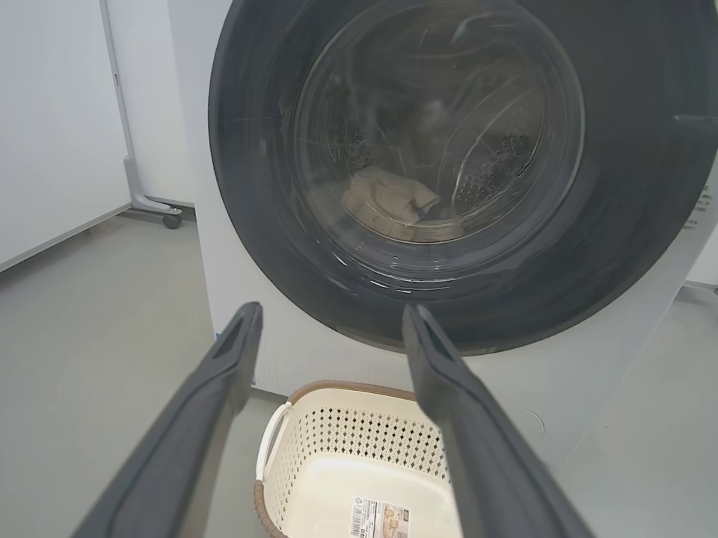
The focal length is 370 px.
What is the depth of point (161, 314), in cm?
89.8
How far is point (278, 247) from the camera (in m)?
0.456
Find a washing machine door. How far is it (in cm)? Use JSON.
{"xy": [630, 209], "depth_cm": 33.0}
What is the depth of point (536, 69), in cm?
34.6
